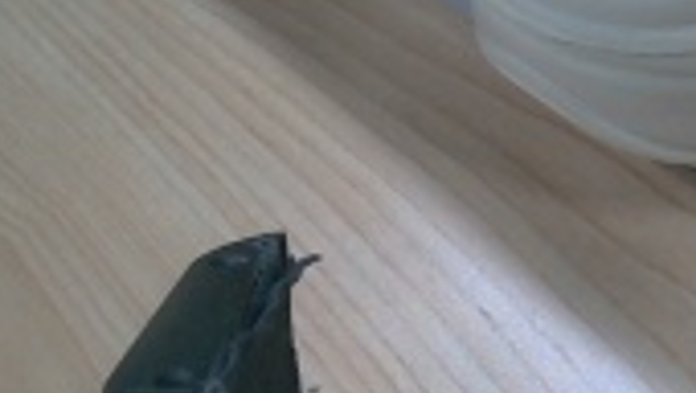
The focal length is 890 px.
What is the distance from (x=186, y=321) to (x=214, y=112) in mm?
163

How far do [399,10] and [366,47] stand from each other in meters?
0.01

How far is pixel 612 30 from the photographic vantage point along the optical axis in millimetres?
148

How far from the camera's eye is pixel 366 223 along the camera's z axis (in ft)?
0.68

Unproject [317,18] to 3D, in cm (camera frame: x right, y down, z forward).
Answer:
(-0.8, -4.8, 24.9)

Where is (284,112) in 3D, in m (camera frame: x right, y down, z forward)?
(-0.016, -0.021, 0.234)

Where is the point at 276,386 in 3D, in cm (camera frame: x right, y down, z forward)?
(-0.7, 1.9, 9.0)

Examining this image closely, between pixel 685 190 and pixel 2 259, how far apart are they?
16.9 centimetres

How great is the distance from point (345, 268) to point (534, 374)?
0.05 m

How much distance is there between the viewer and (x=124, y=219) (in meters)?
0.23

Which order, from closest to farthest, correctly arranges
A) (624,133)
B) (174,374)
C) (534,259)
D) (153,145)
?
(174,374), (624,133), (534,259), (153,145)

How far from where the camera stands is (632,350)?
17.2 centimetres

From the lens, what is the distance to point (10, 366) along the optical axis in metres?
0.22

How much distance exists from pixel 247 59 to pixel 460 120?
6.6 centimetres

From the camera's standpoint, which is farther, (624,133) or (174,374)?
(624,133)

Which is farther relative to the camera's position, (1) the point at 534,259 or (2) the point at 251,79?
(2) the point at 251,79

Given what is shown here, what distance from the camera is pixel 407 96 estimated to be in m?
0.23

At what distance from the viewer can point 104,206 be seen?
23.5cm

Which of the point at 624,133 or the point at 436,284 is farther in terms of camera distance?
the point at 436,284

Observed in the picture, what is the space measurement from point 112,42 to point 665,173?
0.16 m

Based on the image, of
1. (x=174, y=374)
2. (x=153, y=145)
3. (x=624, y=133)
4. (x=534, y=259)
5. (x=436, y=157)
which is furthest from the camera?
(x=153, y=145)

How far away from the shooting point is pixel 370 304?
19.6 centimetres

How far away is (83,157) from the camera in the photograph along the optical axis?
0.25m
